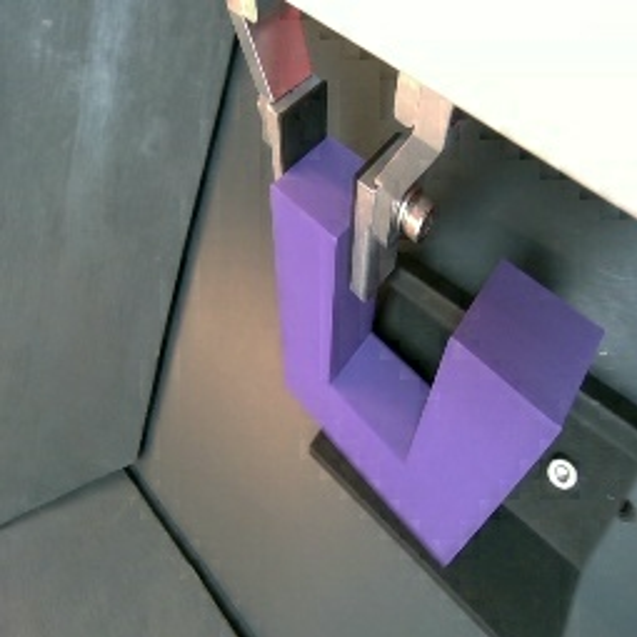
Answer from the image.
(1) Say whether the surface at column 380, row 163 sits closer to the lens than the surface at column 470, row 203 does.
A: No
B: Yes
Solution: B
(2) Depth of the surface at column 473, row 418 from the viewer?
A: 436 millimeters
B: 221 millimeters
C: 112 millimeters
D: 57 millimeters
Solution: C
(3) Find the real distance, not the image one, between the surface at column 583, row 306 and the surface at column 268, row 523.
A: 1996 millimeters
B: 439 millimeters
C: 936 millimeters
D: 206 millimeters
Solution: D
